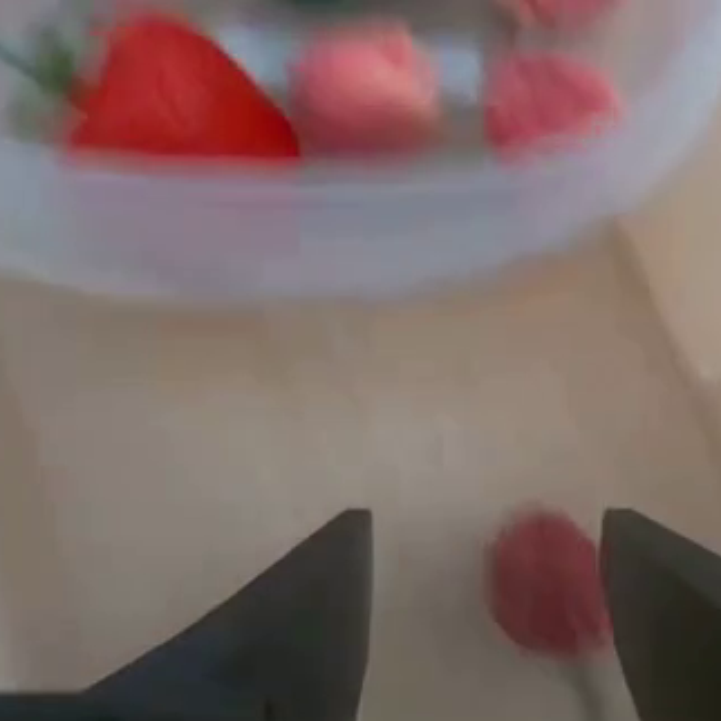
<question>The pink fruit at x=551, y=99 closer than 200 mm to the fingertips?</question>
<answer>Yes</answer>
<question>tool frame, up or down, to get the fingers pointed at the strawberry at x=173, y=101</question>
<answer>Up</answer>
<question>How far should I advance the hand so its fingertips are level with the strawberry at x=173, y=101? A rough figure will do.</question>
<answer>3 cm</answer>
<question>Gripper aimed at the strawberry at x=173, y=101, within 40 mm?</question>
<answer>No</answer>
